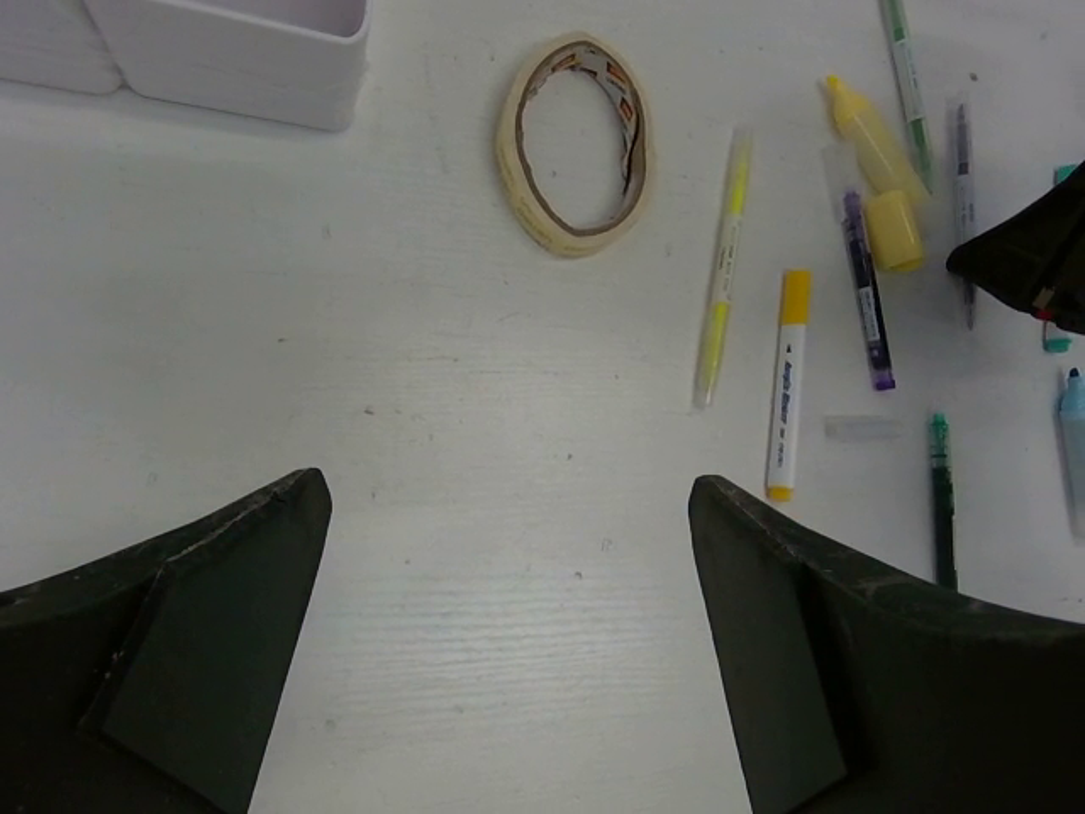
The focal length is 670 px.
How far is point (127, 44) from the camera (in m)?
0.237
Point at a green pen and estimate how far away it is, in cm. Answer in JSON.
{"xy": [902, 46], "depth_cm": 38.9}
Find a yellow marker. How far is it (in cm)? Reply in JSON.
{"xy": [797, 280], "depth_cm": 35.3}
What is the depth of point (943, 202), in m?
0.396
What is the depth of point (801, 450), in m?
0.353
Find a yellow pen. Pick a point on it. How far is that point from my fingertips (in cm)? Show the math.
Where the fingertips would meet: pixel (505, 488), depth ≈ 14.9 cm
Yellow pen: pixel (709, 356), depth ≈ 33.6 cm
Forward = object depth - fingertip depth = 33.6 - 14.9 = 18.7 cm
Right of the fingertips ≈ 9.6 cm
Down from the fingertips ≈ -4.5 cm
Straight-line distance = sqrt(forward^2 + right^2 + down^2) = sqrt(18.7^2 + 9.6^2 + (-4.5)^2) = 21.5 cm
